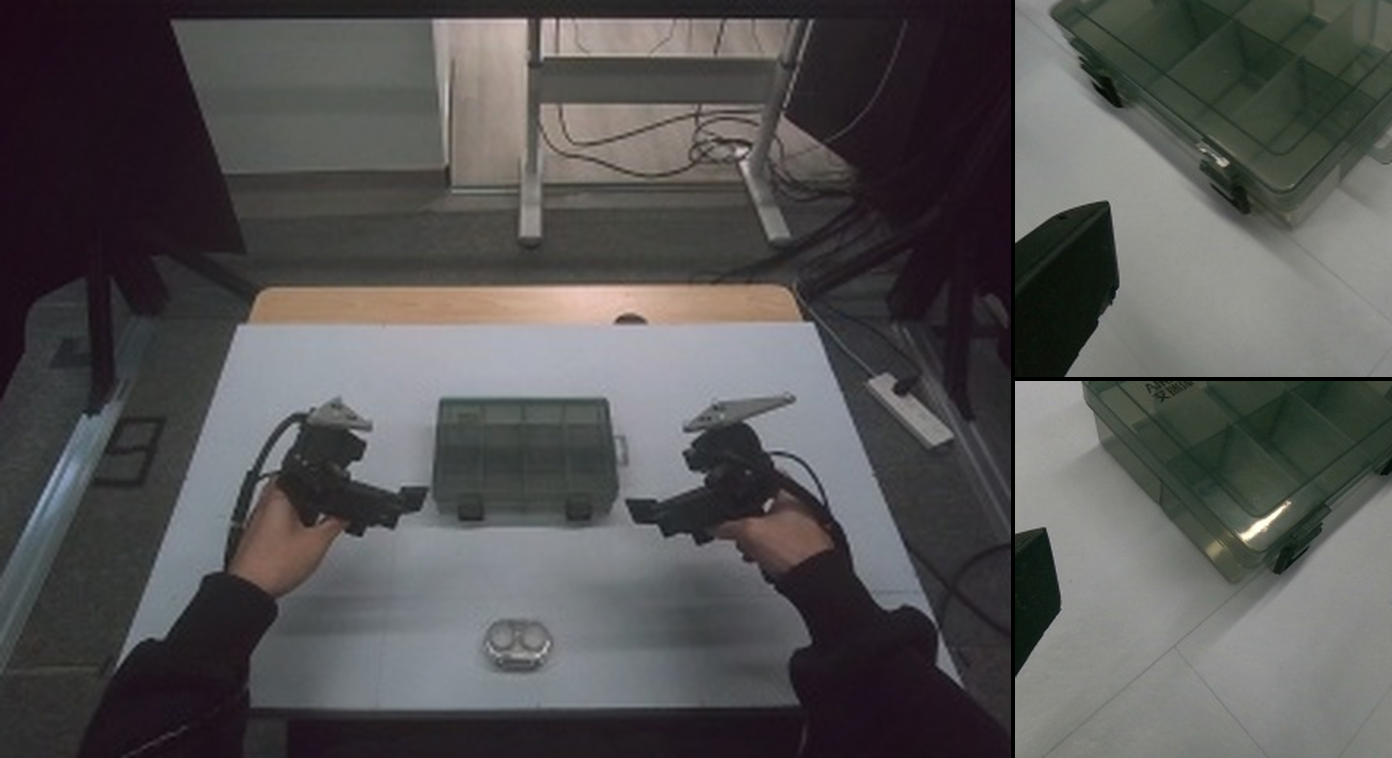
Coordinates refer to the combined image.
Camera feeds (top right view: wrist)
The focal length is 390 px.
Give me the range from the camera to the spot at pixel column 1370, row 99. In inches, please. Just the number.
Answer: 6.2
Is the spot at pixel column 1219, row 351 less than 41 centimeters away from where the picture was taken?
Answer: Yep
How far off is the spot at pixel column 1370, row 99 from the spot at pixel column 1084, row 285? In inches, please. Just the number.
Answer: 5.4
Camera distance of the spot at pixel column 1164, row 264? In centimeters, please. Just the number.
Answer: 20.5
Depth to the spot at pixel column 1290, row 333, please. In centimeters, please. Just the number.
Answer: 16.9
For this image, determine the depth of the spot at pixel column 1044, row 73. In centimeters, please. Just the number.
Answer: 30.6
